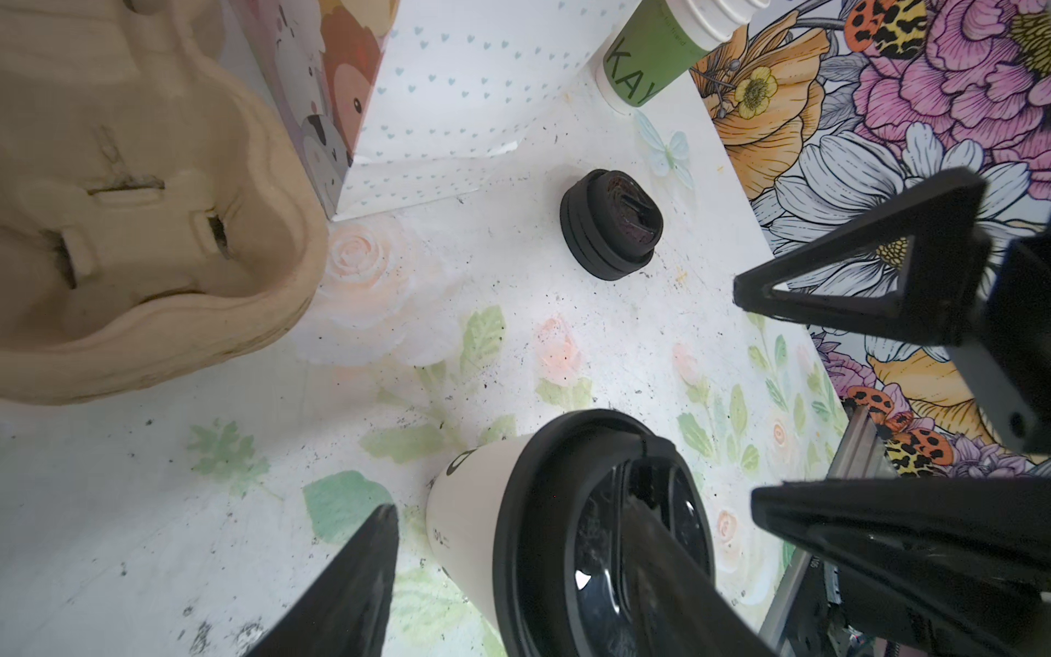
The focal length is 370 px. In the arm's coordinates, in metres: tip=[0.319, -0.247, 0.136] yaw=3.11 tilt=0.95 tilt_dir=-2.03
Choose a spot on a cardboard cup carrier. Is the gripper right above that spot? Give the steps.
Cardboard cup carrier: pixel (143, 228)
Spot straight below the gripper: (390, 500)
Gap right in the image ≈ -0.115 m
Gap up in the image ≈ 0.096 m
Image right, in the arm's axes = (cos(yaw), sin(yaw)) = (cos(3.11), sin(3.11)) = (-1.000, 0.032)
Image up, in the arm's axes = (-sin(yaw), cos(yaw)) = (-0.032, -1.000)
Move = gap right × image right + gap up × image up = -0.115 × (-1.000, 0.032) + 0.096 × (-0.032, -1.000) = (0.112, -0.100) m
Target = tip + move = (0.319, -0.247) + (0.112, -0.100) = (0.431, -0.347) m
Length of the move = √(0.112² + (-0.100)²) = 0.150 m
Lined up (within 0.02 m)? 0.150 ≥ 0.02, so no
